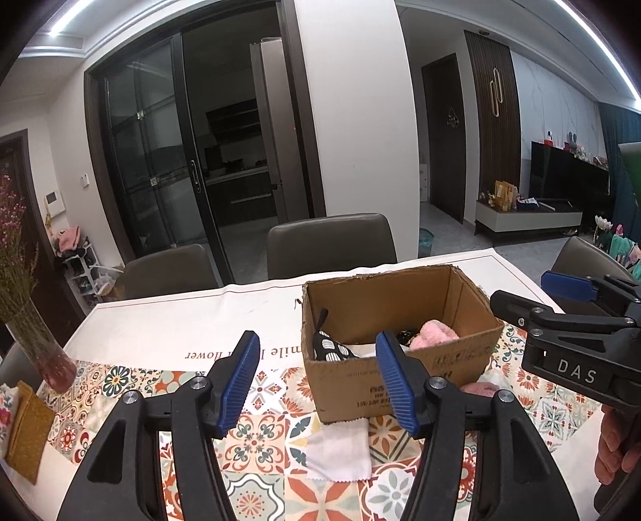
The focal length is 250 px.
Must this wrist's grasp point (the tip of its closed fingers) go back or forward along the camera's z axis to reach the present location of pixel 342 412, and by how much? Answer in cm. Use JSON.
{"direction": "forward", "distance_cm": 15.5}

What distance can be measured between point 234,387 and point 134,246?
2.039 metres

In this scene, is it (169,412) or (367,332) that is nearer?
(169,412)

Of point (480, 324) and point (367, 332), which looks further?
point (367, 332)

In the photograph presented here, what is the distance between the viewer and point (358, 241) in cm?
70.4

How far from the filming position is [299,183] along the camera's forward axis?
4.795ft

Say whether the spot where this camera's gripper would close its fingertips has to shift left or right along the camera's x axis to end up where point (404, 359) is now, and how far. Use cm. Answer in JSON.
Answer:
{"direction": "right", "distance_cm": 3.6}

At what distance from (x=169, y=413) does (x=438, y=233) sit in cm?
282.4

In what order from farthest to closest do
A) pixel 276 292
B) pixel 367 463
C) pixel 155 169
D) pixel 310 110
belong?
pixel 155 169 > pixel 310 110 > pixel 276 292 > pixel 367 463

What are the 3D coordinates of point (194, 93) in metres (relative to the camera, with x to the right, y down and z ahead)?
(-1.749, -2.539, 2.493)

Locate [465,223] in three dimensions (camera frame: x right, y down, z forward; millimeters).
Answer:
(1765, -587, 2525)

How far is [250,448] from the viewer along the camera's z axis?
10.95 inches

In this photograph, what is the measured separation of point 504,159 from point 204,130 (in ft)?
12.632

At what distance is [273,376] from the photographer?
394 millimetres

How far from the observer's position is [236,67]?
7.798 feet

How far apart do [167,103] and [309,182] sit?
1098 mm

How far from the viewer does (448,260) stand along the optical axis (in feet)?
2.063

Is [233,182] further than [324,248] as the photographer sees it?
Yes

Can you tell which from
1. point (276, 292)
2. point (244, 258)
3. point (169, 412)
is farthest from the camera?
point (244, 258)

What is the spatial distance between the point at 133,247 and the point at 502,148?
361.4cm

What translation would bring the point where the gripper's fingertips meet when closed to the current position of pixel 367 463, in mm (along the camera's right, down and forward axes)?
(62, 203, 104)

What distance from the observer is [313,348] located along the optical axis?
12.13 inches

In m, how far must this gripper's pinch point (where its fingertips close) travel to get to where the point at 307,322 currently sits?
0.163

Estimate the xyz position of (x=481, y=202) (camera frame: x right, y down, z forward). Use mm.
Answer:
(1687, -718, 2067)

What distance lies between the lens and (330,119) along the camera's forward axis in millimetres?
1146

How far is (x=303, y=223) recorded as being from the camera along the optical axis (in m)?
0.712

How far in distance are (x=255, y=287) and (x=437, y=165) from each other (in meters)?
3.289
